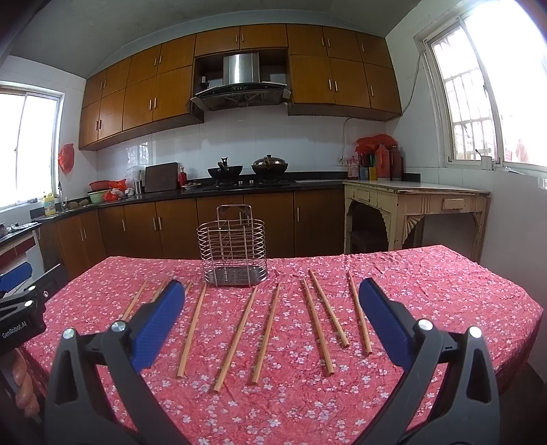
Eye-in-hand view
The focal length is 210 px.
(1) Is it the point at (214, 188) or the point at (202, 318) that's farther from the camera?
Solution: The point at (214, 188)
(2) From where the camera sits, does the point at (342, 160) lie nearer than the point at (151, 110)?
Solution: No
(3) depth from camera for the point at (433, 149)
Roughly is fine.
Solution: Approximately 1.3 m
